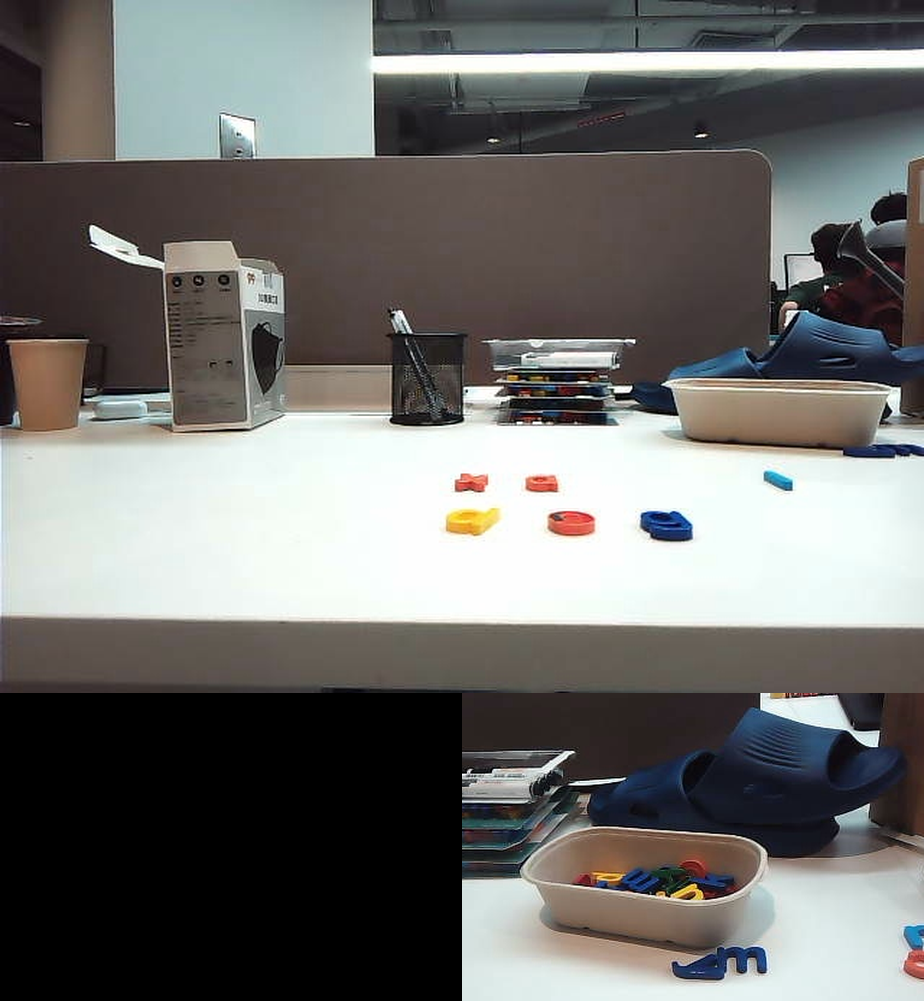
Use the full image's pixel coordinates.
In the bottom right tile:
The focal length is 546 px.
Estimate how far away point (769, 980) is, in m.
0.360
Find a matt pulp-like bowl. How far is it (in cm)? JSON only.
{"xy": [646, 901], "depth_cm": 37.6}
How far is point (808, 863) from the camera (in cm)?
49.9
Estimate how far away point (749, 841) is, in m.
0.433
